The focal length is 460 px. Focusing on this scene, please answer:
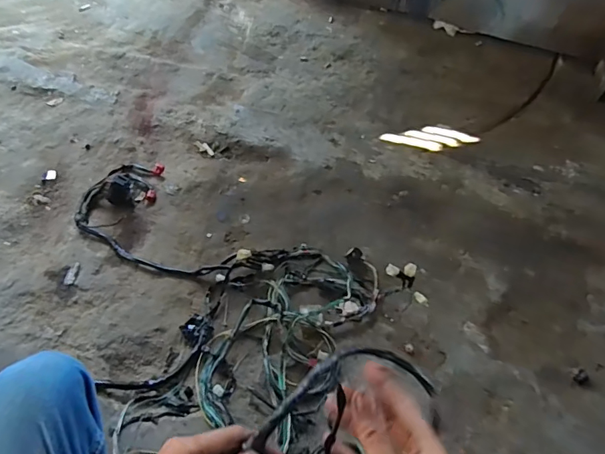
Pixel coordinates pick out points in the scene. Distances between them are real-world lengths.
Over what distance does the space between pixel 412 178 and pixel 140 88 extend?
0.862 metres

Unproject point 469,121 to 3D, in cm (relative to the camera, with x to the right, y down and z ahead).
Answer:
(47.5, -30.8, 136.1)

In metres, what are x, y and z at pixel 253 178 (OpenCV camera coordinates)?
(-0.132, -0.126, 1.175)

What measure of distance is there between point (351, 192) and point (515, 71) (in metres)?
0.845

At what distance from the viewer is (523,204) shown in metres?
1.213

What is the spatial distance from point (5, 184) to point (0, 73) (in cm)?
48.0

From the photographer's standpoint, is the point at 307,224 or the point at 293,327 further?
the point at 307,224

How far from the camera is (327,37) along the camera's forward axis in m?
1.589

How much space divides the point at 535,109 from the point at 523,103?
0.058m

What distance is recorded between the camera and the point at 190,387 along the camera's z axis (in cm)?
84.0

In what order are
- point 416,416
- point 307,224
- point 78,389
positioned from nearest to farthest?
point 416,416 → point 78,389 → point 307,224

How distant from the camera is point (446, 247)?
1096 mm

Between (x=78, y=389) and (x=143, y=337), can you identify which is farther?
(x=143, y=337)

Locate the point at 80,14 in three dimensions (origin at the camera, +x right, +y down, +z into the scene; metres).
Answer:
(-0.844, -0.808, 1.609)

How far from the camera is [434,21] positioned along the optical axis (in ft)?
5.477

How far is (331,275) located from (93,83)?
3.116ft

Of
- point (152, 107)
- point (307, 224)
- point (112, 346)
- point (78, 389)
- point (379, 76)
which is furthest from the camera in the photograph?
point (379, 76)

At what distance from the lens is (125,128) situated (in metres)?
1.238

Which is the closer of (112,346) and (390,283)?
(112,346)

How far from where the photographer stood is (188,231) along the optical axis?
3.428ft

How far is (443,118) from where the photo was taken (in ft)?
4.549

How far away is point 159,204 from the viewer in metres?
1.085

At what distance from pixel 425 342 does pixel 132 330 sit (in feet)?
1.896
